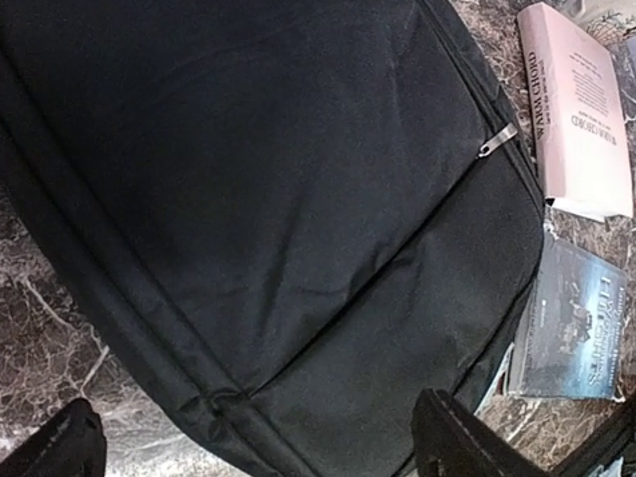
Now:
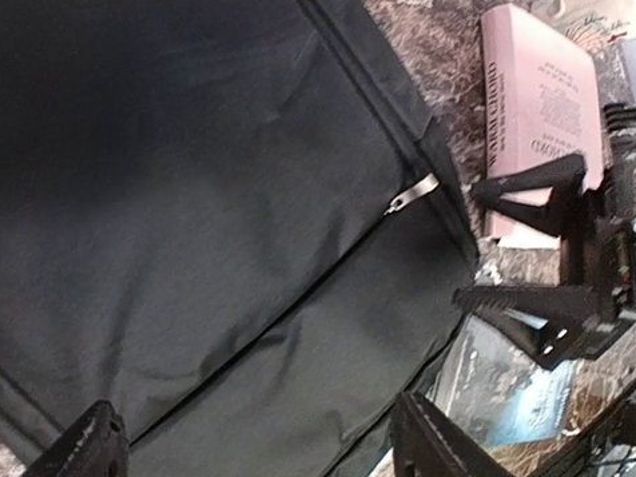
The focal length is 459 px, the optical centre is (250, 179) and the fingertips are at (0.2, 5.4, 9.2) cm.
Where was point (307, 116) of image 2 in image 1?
[418, 68]
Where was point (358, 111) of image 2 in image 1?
[451, 70]
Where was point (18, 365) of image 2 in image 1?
[179, 279]
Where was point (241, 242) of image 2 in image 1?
[384, 161]
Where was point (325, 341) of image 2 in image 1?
[442, 267]
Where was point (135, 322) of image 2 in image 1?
[300, 231]
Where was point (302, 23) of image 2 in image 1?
out of view
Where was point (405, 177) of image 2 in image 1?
[487, 130]
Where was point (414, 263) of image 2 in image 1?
[501, 203]
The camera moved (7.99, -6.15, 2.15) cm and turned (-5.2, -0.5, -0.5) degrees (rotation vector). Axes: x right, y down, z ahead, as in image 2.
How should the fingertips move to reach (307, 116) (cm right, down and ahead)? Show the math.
Same point in image 1: (418, 68)
Lens distortion: too large to triangulate
Depth ≈ 24.4 cm
Right of the camera = (x − centre x) × depth ÷ focal length = (307 − 250) × 24.4 ÷ 459 = 3.0 cm
Down from the camera = (y − centre y) × depth ÷ focal length = (116 − 179) × 24.4 ÷ 459 = -3.3 cm
Offset = (right, down, depth) − fingertips = (3.0, -3.3, 24.4) − (0.2, 5.4, 9.2) = (2.8, -8.7, 15.2) cm
Would closing now pinch that exact spot? no
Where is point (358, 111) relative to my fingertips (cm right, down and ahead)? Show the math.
Same point in image 1: (451, 70)
Lens distortion: too large to triangulate
Depth ≈ 26.3 cm
Right of the camera ≈ 6.4 cm
Down from the camera ≈ -4.0 cm
Offset = (right, down, depth) − fingertips = (6.4, -4.0, 26.3) − (0.2, 5.4, 9.2) = (6.2, -9.4, 17.1) cm
Would closing now pinch that exact spot? no
